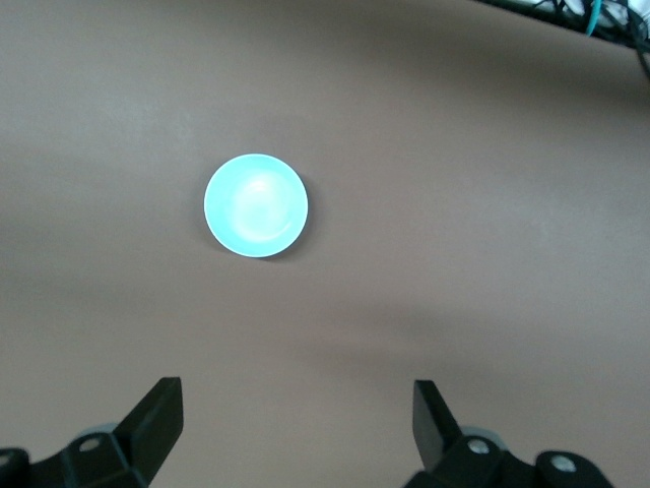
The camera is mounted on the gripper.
What distance separates the spot at [70, 434] from the blue bowl at [255, 204]?
My estimate is 39.1 cm.
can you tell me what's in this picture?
a round, light blue bowl-like object sits on a plain greyish-beige surface, with two black gripper fingers at the bottom and some cables in the top right corner.
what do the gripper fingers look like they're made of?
black plastic or metal, with metal screws
Along the viewing direction, how far away is the spot at [361, 398]?
Depth: 52.8 cm.
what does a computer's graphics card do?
it handles the calculations needed to draw images and video on the screen.
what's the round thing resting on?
a plain greyish-beige surface
Where along the depth axis is the blue bowl at [255, 204], counting from the camera?
It's 49.0 cm away.
